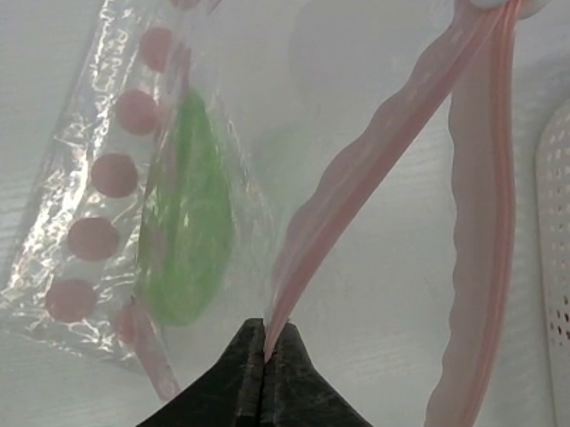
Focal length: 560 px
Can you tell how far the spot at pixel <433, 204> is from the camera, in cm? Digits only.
36.8
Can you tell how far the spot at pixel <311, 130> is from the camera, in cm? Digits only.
35.5
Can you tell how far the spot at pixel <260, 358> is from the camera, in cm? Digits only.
11.0
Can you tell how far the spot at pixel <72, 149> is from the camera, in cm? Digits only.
33.2
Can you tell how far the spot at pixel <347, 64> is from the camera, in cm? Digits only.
35.7
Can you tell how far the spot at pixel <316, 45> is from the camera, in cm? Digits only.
35.3
